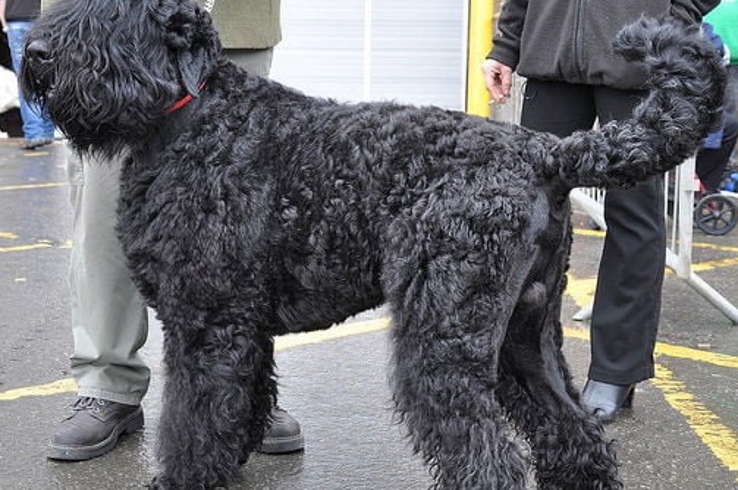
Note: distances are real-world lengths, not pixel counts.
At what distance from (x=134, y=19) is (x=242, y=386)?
109 centimetres

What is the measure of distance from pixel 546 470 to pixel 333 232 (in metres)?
0.96

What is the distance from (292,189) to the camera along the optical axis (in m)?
2.92

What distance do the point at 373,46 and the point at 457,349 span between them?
815 cm

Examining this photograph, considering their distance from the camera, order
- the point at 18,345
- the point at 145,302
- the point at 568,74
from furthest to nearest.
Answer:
the point at 18,345, the point at 568,74, the point at 145,302

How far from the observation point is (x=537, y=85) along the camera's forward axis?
4.13m

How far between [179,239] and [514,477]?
1126 mm

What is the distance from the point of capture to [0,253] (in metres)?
6.77

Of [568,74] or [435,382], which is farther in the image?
[568,74]

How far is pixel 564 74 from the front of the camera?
393cm

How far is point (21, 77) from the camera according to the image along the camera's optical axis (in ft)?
9.59

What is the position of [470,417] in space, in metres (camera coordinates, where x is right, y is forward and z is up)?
(0.26, 2.71, -0.45)

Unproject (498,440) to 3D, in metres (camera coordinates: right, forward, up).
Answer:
(0.34, 2.73, -0.51)

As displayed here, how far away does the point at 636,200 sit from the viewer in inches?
155

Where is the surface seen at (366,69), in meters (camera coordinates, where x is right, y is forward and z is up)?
(-0.03, 10.59, 1.79)

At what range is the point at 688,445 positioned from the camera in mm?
3818

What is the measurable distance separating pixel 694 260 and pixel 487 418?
484 cm

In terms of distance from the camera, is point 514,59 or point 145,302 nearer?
point 145,302

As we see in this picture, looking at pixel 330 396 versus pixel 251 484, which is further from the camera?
pixel 330 396

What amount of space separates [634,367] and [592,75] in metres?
1.12

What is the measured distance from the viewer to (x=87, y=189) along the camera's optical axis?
3.56m

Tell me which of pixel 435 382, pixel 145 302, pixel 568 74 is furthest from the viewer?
pixel 568 74

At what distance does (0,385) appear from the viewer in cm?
424
